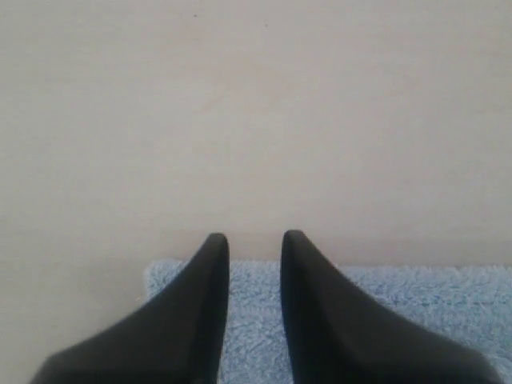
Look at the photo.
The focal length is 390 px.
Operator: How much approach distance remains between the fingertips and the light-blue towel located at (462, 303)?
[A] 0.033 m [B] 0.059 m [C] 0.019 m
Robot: A
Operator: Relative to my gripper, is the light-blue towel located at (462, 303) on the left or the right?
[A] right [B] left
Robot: A
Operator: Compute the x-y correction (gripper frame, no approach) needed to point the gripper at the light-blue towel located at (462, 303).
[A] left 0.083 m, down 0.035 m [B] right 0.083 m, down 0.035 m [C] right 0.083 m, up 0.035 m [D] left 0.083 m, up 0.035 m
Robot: B
